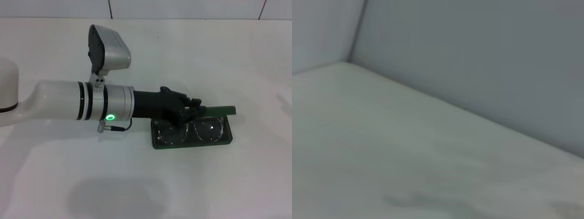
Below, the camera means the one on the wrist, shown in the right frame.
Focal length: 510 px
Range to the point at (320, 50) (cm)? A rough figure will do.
Its depth is about 70 cm.
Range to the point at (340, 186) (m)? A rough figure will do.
The point at (340, 186) sits about 0.43 m away.
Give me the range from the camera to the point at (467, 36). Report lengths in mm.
744 mm from the camera.
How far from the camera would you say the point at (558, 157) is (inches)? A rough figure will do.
Depth: 27 in.
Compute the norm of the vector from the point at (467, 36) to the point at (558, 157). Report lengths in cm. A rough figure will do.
~21 cm
